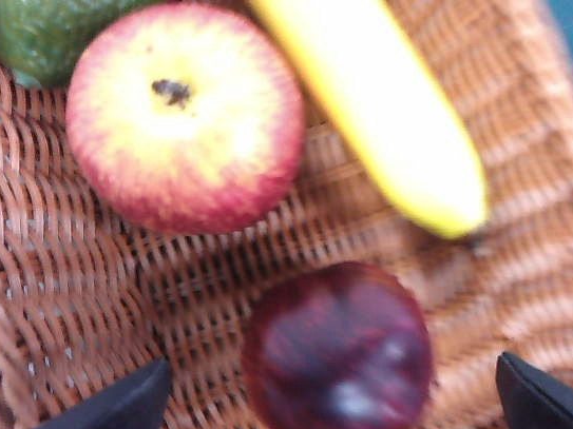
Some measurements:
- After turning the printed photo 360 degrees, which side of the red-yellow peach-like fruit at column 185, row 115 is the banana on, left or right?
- Right
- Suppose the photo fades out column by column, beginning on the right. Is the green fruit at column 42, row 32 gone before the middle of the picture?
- No
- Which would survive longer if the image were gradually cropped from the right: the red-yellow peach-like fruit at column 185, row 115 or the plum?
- The red-yellow peach-like fruit
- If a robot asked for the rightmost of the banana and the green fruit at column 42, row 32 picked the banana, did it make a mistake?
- No
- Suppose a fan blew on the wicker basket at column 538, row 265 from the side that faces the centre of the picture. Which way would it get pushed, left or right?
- Right
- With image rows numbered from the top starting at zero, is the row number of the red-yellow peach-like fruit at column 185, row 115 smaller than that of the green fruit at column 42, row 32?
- No
